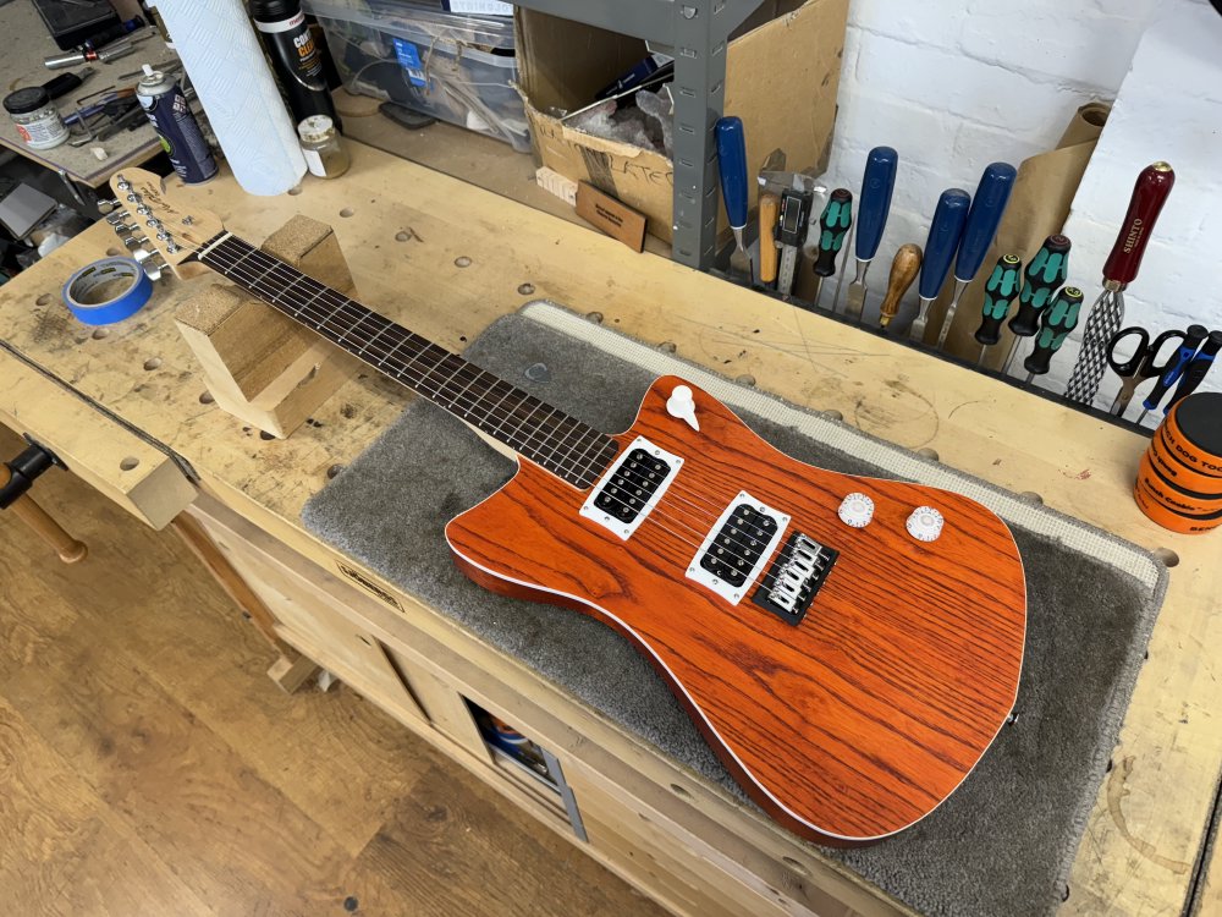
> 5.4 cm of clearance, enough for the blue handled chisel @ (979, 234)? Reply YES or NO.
YES
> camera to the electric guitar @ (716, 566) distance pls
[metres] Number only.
0.860
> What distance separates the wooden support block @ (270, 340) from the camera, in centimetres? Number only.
100.9
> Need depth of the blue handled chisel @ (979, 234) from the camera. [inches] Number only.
38.9
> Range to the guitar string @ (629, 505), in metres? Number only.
0.901
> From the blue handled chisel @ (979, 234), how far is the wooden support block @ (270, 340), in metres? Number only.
0.675
